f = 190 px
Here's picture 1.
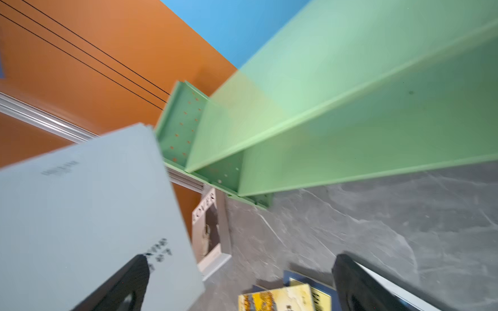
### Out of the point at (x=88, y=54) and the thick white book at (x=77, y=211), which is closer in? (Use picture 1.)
thick white book at (x=77, y=211)

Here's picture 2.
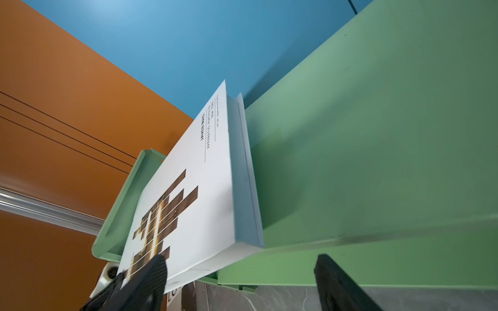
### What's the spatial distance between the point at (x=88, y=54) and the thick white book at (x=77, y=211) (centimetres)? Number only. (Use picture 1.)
48.1

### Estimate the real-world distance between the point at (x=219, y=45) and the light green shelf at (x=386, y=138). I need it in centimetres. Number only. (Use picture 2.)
29.1

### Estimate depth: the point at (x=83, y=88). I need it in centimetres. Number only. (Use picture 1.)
55.4

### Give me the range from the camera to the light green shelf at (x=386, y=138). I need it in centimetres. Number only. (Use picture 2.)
11.9

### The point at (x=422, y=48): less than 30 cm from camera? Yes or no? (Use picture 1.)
Yes.

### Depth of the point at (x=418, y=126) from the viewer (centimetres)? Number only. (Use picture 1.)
25.2

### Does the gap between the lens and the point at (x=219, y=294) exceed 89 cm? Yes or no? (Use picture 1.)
No.

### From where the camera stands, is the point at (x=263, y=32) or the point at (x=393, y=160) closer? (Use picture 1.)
point at (x=393, y=160)

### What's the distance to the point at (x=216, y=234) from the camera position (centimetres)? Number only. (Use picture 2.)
13.0

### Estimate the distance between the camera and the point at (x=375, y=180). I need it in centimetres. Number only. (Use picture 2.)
11.3

